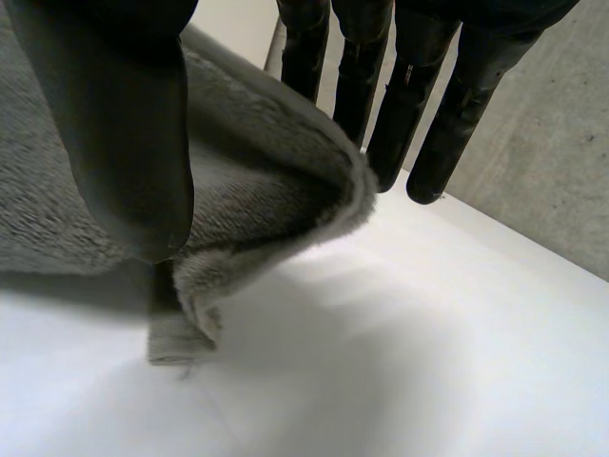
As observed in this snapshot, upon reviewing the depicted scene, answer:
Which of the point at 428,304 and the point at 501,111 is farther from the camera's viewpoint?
the point at 501,111

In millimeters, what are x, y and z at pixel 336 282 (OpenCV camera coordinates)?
(22, 36, 239)

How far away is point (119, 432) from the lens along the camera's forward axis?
0.398 ft

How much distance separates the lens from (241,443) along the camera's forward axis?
0.130 metres

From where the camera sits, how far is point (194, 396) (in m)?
0.140

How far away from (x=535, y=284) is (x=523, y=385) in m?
0.199

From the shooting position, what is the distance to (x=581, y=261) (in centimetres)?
50.0

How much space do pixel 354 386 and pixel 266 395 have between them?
43 millimetres

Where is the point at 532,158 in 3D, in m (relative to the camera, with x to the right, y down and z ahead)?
(0.330, -0.096, 0.531)

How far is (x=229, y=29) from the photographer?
2.572 feet

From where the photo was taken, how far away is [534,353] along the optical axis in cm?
24.7

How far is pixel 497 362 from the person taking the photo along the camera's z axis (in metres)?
0.221

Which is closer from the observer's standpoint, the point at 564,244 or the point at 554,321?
the point at 554,321

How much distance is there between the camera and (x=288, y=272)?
0.230 metres

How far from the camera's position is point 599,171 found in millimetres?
480

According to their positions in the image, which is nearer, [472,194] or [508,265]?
[508,265]

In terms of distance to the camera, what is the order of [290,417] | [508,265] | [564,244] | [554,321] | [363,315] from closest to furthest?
[290,417] → [363,315] → [554,321] → [508,265] → [564,244]

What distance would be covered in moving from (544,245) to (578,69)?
23.6 centimetres

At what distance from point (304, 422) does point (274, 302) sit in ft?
0.225

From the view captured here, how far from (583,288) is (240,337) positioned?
42.8 cm

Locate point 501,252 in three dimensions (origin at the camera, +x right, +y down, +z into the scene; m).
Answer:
(0.233, 0.032, 0.433)

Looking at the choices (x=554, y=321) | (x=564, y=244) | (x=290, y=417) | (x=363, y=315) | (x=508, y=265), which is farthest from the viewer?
(x=564, y=244)

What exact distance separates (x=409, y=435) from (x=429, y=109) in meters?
0.575
